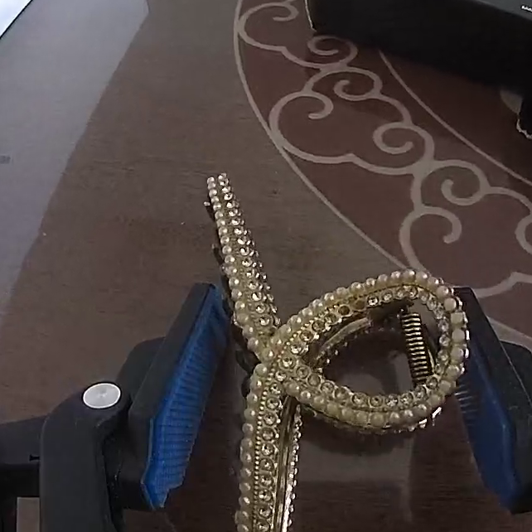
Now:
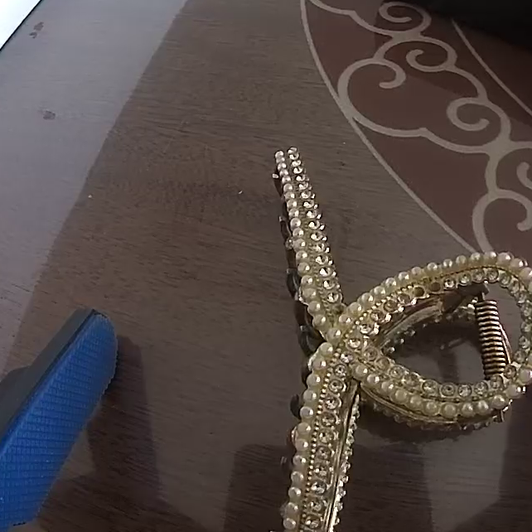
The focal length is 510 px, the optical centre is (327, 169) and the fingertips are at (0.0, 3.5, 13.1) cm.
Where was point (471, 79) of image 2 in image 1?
[396, 104]
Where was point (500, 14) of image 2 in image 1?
[423, 41]
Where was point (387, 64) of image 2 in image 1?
[315, 95]
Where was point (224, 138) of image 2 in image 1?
[166, 174]
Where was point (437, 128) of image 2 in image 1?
[363, 153]
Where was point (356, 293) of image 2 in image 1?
[287, 314]
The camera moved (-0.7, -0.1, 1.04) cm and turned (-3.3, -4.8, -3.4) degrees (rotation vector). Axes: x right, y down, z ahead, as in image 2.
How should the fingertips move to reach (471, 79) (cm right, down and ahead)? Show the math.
Same point in image 1: (396, 104)
Lens distortion: too large to triangulate
Estimated depth ≈ 16.3 cm
Right of the camera ≈ 4.8 cm
Down from the camera ≈ -3.0 cm
Offset = (right, down, depth) - fingertips = (4.8, -3.0, 16.3) - (0.0, 3.5, 13.1) = (4.8, -6.5, 3.2) cm
Would the fingertips close on that exact spot? no
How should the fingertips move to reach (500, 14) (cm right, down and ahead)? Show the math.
Same point in image 1: (423, 41)
Lens distortion: too large to triangulate
Estimated depth ≈ 16.4 cm
Right of the camera ≈ 6.0 cm
Down from the camera ≈ -5.4 cm
Offset = (right, down, depth) - fingertips = (6.0, -5.4, 16.4) - (0.0, 3.5, 13.1) = (6.0, -8.9, 3.3) cm
Would the fingertips close on that exact spot? no
